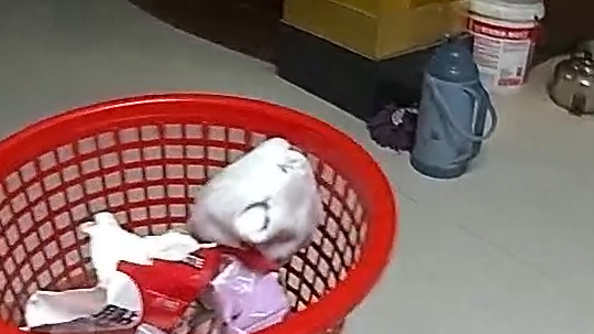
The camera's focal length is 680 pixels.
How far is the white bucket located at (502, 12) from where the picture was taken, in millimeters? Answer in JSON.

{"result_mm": 2070}

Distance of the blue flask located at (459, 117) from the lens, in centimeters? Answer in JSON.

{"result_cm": 167.2}

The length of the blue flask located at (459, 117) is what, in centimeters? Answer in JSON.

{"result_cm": 39.1}

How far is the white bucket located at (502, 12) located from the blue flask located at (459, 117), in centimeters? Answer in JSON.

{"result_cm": 64.9}

